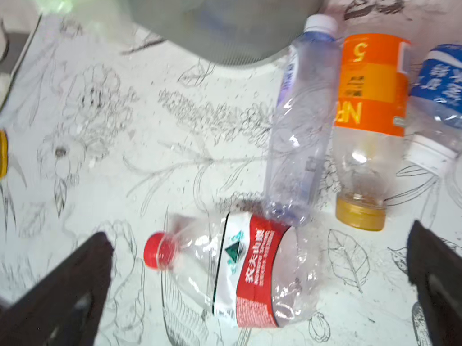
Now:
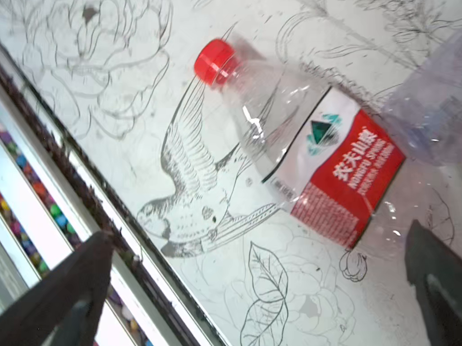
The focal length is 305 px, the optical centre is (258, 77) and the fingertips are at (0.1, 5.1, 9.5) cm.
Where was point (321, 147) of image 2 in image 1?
[238, 263]
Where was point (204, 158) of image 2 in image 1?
[193, 317]
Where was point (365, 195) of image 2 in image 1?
[263, 284]
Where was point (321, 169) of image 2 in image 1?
[239, 281]
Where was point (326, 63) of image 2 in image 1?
[228, 193]
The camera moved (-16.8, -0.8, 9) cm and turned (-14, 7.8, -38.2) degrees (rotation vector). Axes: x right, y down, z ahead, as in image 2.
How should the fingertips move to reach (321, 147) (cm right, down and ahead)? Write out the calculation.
Same point in image 1: (238, 263)
Lens distortion: small
Corrected for the turn = (238, 263) rotated by (14, -7.8, 38.2) degrees = (120, 122)
Parallax in x = 120 - 321 = -201 px
Pixels from centre = 120 - 258 = -138 px
Depth = (focal length * move right - pixels from centre * move ahead) / parallax = (305 * (-16.8) - (-138) * 9) / (-201) = (-5124 - (-1242)) / (-201) = -3882 / (-201) = 19.3 cm
Right of the camera: about 4.0 cm
Down from the camera: about 4.1 cm
From the fingertips = (right, down, depth) - fingertips = (4.0, 4.1, 19.3) - (0.1, 5.1, 9.5) = (3.9, -1.0, 9.8) cm
Would closing now pinch that exact spot? no
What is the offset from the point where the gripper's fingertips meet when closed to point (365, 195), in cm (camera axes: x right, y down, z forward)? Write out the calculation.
Same point in image 1: (263, 284)
Lens distortion: small
Corrected for the turn = (263, 284) rotated by (14, -7.8, 38.2) degrees = (129, 149)
Parallax in x = 129 - 365 = -236 px
Pixels from centre = 129 - 258 = -129 px
Depth = (focal length * move right - pixels from centre * move ahead) / parallax = (305 * (-16.8) - (-129) * 9) / (-236) = (-5124 - (-1161)) / (-236) = -3963 / (-236) = 16.8 cm
Right of the camera: about 5.9 cm
Down from the camera: about 6.1 cm
From the fingertips = (right, down, depth) - fingertips = (5.9, 6.1, 16.8) - (0.1, 5.1, 9.5) = (5.8, 1.0, 7.3) cm
Would closing now pinch that exact spot? no
